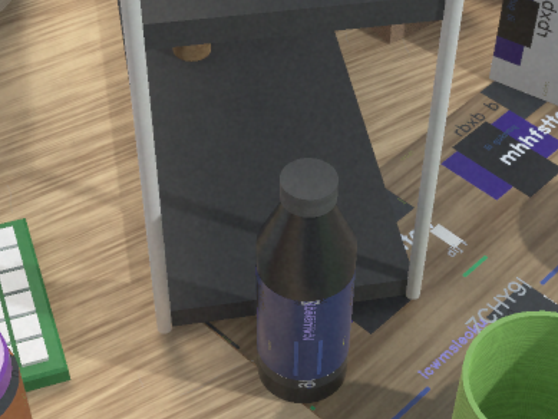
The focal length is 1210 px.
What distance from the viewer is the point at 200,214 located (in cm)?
80.1

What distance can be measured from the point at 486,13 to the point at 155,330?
1.326ft

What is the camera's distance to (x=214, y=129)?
0.857 metres

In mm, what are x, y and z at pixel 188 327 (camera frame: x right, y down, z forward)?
(-57, 74, 759)

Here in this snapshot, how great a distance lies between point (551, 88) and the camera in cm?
89.2

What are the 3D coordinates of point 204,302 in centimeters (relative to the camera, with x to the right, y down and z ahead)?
(-4.6, 5.7, 75.1)

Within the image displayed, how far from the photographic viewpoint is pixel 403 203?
2.727 ft

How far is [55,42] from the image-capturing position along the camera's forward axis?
94.8 centimetres

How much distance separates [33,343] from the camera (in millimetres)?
729

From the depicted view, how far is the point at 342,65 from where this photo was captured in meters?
0.906

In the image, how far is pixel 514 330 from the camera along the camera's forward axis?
639 mm
